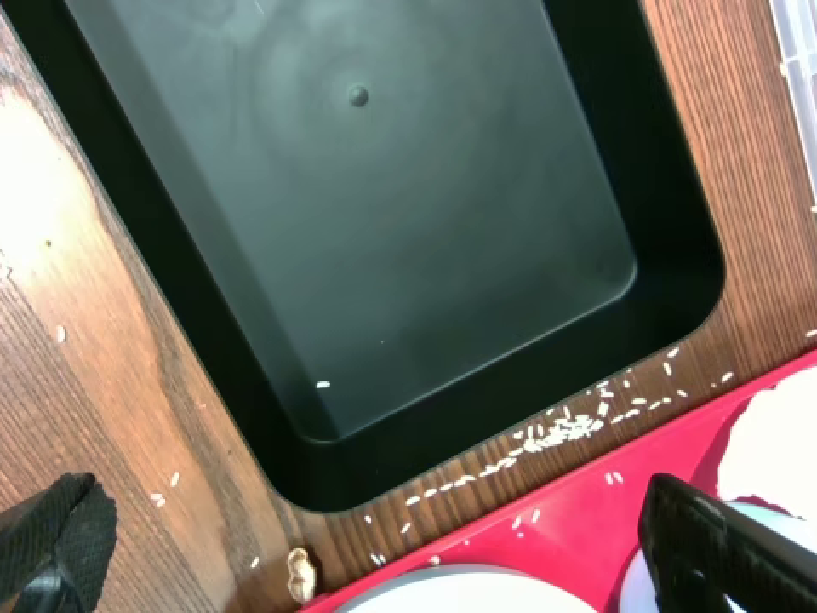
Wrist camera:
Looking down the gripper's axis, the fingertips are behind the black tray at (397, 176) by 152 millimeters.
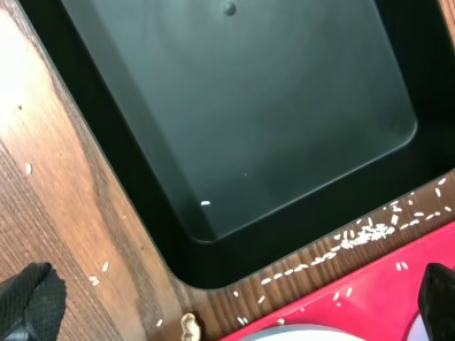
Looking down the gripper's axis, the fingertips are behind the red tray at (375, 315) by 114 millimeters.
